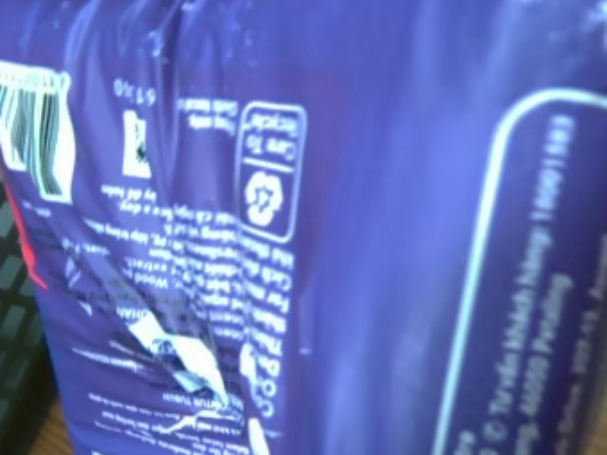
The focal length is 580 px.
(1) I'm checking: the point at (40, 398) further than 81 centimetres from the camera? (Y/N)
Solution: N
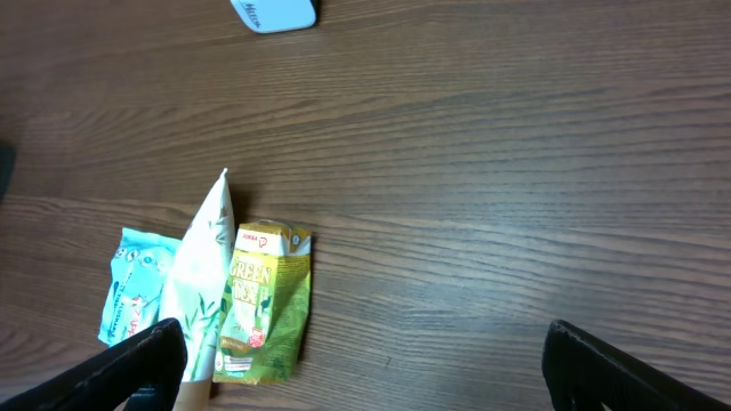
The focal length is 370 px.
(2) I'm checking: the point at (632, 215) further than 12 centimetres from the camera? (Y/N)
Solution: Y
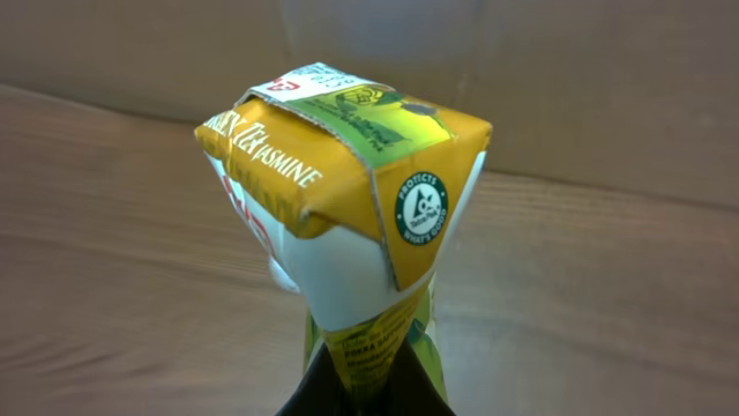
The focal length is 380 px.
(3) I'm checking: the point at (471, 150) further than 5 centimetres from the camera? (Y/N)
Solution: Y
